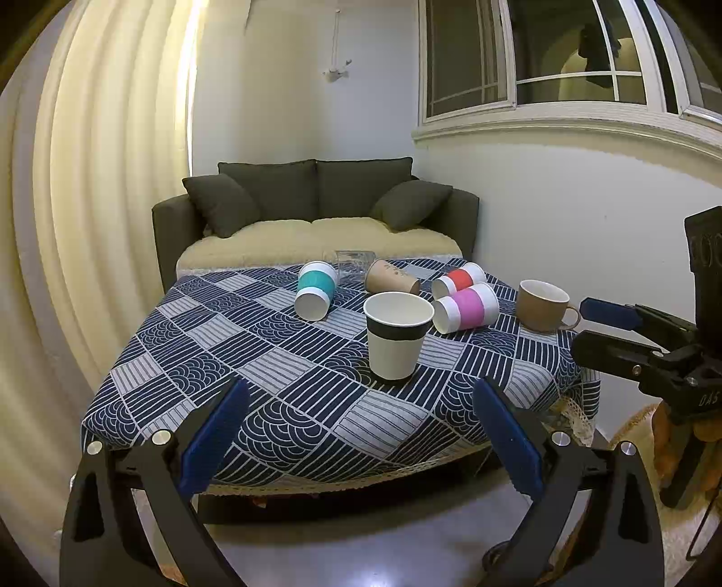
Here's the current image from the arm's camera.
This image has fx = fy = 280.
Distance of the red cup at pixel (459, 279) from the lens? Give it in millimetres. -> Estimated at 483 mm.
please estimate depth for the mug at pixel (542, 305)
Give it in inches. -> About 15.3 in.
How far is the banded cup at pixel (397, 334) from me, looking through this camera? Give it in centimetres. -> Somewhere near 27.1 cm.
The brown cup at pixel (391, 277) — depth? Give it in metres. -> 0.488 m or so.
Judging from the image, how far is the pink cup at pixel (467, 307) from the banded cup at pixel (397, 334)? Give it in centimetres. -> My estimate is 17.3 cm.
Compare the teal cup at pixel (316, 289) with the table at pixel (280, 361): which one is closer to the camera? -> The table is nearer.
